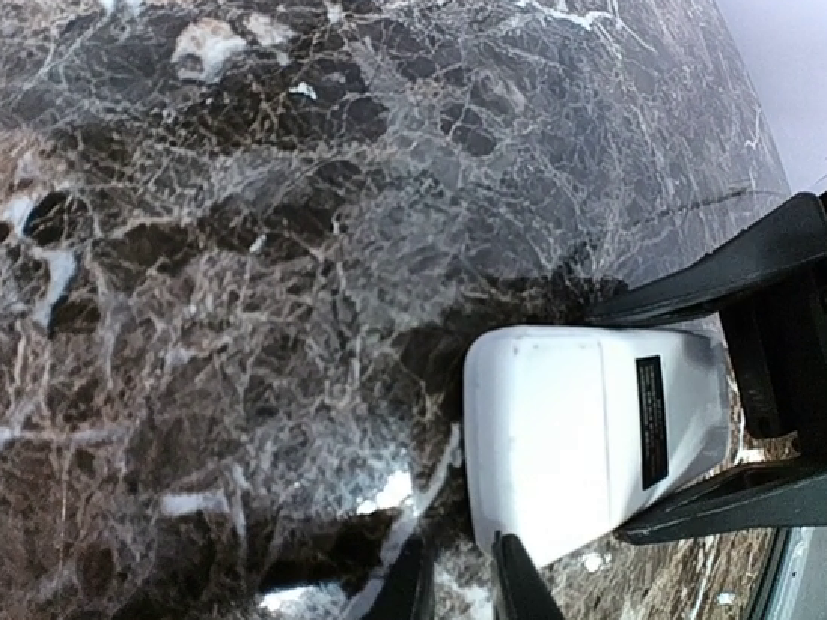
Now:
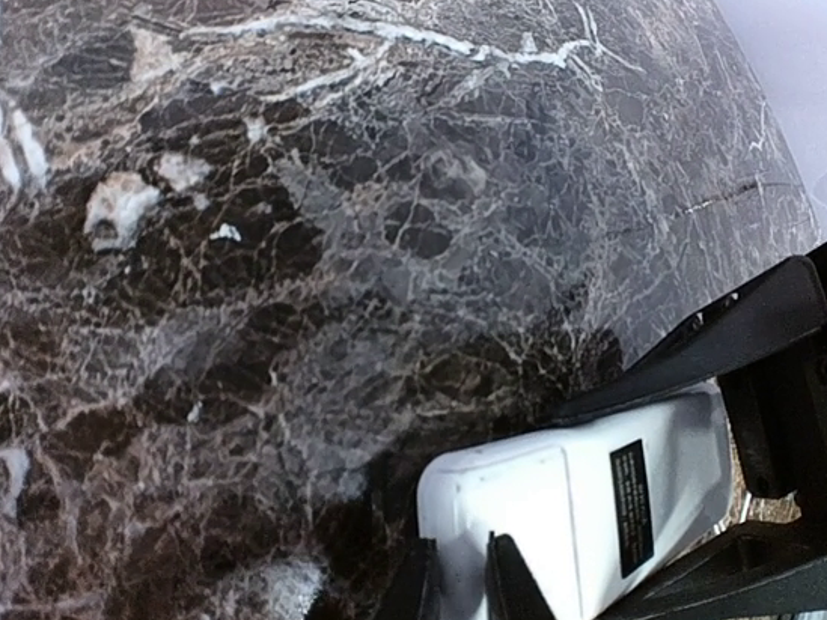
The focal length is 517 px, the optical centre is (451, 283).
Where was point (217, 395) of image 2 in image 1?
[281, 231]
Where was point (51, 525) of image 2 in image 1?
[86, 340]
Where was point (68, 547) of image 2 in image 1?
[100, 367]
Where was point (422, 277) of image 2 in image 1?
[470, 170]
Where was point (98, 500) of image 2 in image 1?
[143, 318]
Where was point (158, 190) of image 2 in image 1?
[245, 41]
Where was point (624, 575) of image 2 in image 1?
[644, 487]
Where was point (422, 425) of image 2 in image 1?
[465, 304]
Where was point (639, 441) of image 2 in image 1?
[658, 357]
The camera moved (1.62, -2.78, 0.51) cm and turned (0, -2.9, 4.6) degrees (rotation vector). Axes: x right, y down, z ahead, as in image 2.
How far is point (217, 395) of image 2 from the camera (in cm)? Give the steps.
Match in image 1: (281, 231)
Lens distortion: too large to triangulate
Depth by eye: about 8.8 cm
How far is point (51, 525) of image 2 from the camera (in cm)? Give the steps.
Match in image 1: (86, 340)
Lens distortion: too large to triangulate
Depth by eye: about 6.2 cm
